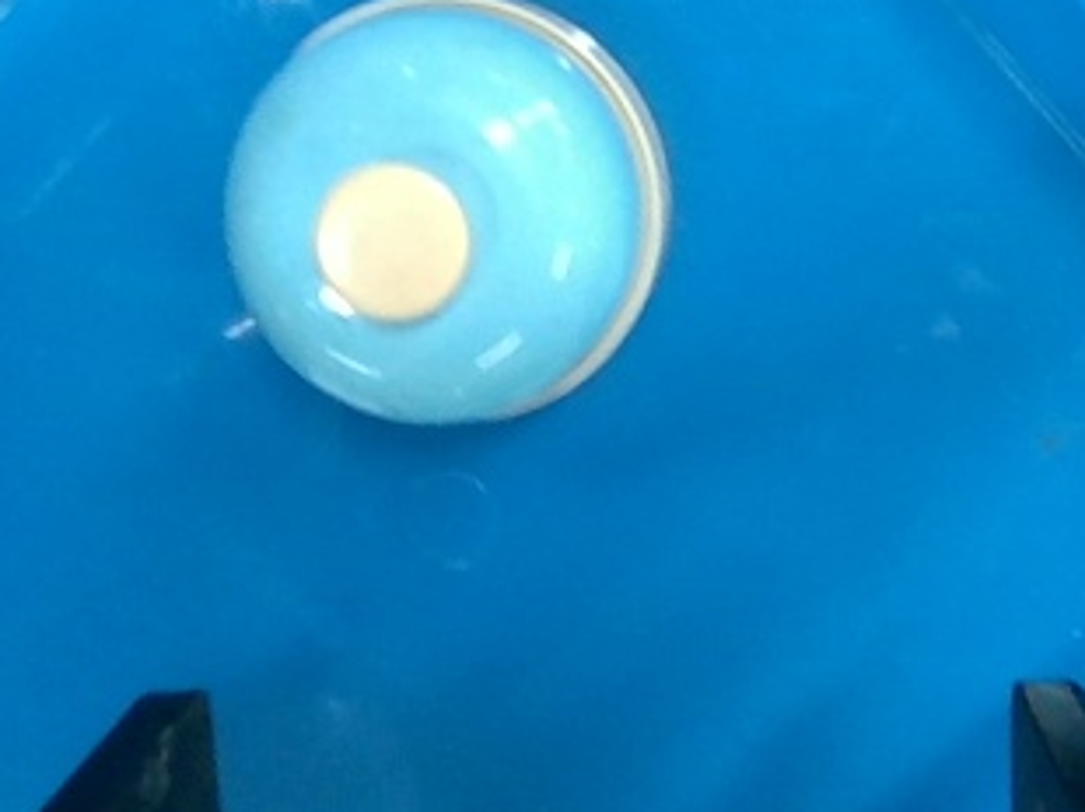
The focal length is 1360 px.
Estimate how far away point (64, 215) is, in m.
0.216
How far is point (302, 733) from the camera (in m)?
0.227
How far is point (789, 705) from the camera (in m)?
0.221
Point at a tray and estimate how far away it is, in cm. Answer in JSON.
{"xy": [1048, 355], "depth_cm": 21.1}
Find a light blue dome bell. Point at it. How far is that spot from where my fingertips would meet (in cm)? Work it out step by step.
Where the fingertips would meet: pixel (611, 712), depth ≈ 16.4 cm
Light blue dome bell: pixel (449, 180), depth ≈ 17.4 cm
Forward = object depth - fingertip depth = 17.4 - 16.4 = 1.0 cm
Right of the fingertips ≈ -2.1 cm
Down from the fingertips ≈ -6.5 cm
Total distance = √(forward² + right² + down²) = √(1.0² + (-2.1)² + (-6.5)²) = 6.9 cm
